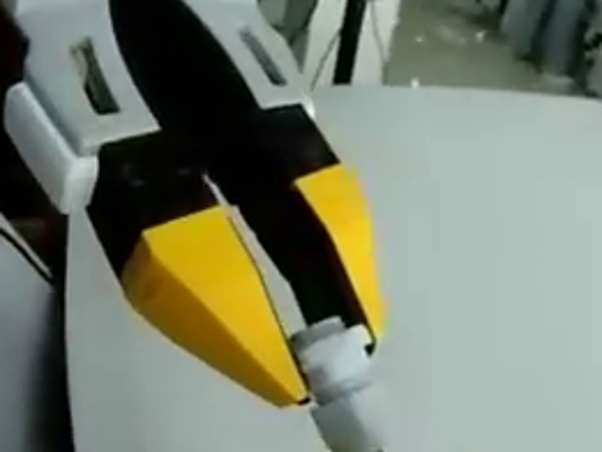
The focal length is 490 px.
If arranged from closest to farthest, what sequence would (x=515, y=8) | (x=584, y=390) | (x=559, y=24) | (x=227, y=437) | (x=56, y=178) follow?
1. (x=56, y=178)
2. (x=227, y=437)
3. (x=584, y=390)
4. (x=559, y=24)
5. (x=515, y=8)

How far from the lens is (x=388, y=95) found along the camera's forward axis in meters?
0.633

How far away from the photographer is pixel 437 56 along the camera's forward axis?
3036 millimetres

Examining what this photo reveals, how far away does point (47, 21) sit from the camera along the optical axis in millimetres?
101

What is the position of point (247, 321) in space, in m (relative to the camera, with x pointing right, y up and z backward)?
(-0.011, -0.020, -0.099)

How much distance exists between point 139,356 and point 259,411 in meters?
0.084

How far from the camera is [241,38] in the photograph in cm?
13.7

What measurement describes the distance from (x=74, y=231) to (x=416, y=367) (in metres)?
0.278

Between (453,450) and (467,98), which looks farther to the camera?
(467,98)

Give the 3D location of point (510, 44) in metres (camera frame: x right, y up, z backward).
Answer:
(1.597, 1.437, -3.378)

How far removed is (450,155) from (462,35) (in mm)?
3509

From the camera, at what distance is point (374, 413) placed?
4.05 inches

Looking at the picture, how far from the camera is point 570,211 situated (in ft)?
1.563

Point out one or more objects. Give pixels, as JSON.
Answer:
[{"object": "cable gland", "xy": [337, 383]}]

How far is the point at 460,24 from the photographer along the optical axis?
375.8 cm

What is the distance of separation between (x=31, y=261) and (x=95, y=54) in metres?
0.275

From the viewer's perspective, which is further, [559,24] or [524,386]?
[559,24]

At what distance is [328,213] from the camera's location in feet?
0.398
